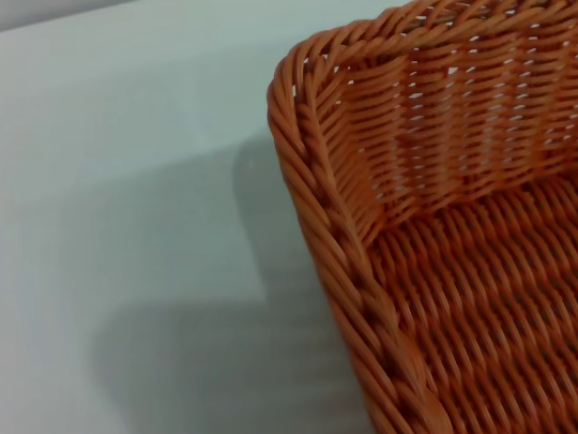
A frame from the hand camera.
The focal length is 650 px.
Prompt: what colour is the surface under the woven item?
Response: The surface is a pale greyish white.

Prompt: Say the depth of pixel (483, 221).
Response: 36.8 centimetres

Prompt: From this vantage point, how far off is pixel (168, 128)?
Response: 40.3 centimetres

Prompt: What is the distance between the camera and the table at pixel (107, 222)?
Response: 37.3 centimetres

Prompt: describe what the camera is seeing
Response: Part of an empty-looking orange-brown woven basket sits on a pale surface, with soft shadows falling to its left.

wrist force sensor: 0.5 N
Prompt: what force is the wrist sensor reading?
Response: 0.5 N

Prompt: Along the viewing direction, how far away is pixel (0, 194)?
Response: 38.0 centimetres

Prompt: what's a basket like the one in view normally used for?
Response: holding and carrying items

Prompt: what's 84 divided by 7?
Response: 84 divided by 7 is 12.

